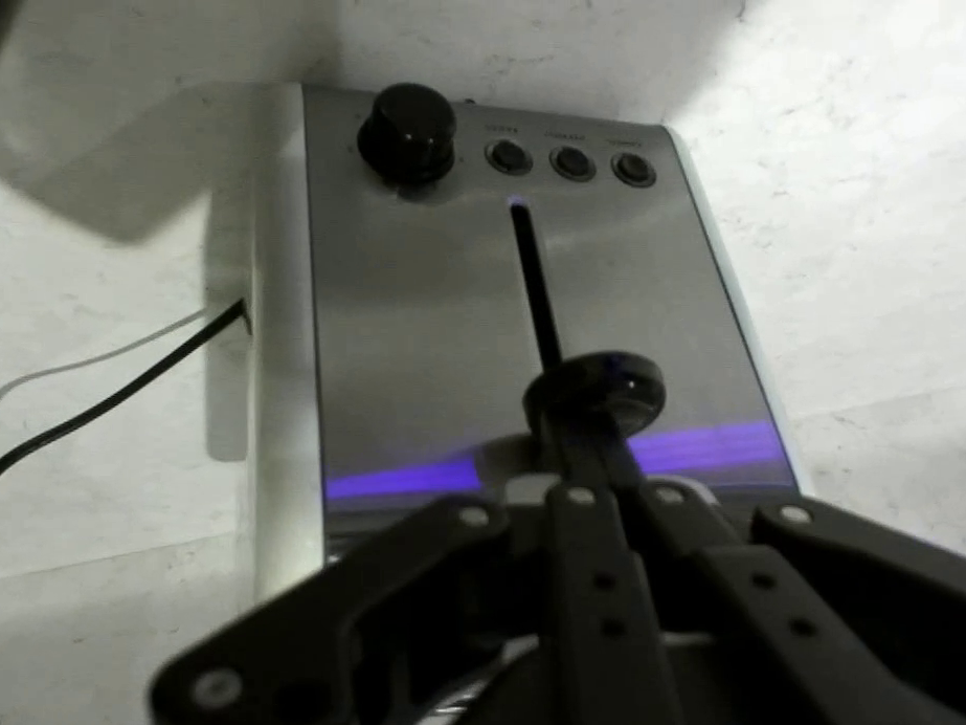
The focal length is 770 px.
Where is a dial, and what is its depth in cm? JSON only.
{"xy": [409, 130], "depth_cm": 21.7}
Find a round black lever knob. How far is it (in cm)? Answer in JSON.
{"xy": [637, 385], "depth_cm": 16.1}
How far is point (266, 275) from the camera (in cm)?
21.8
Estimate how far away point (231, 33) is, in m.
0.245
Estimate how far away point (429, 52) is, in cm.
26.0
